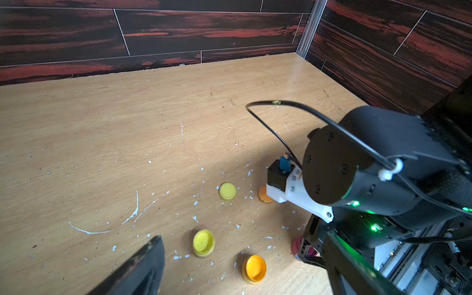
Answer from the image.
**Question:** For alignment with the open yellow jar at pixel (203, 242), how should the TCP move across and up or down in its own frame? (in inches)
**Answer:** It's 2.3 in to the left and 5.6 in down in the gripper's frame.

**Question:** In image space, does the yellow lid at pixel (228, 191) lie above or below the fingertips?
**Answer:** The yellow lid at pixel (228, 191) appears above the fingertips in the photo.

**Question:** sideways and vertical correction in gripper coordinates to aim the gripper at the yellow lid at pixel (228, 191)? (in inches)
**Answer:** The alignment correction needed for the yellow lid at pixel (228, 191) in the gripper frame is 1.0 in to the left and 4.8 in down.

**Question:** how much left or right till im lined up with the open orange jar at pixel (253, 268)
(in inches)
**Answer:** Best guess: 0.7 in to the right.

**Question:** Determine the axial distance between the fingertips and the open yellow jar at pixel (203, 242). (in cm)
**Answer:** About 10.0 cm.

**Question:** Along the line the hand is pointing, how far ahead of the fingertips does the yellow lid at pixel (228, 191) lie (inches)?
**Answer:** I'd say 7.3 in.

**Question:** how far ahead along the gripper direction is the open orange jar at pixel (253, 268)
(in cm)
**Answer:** The open orange jar at pixel (253, 268): 7.7 cm.

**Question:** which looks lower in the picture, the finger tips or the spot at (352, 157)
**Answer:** In the picture, the finger tips appear lower than the spot at (352, 157).

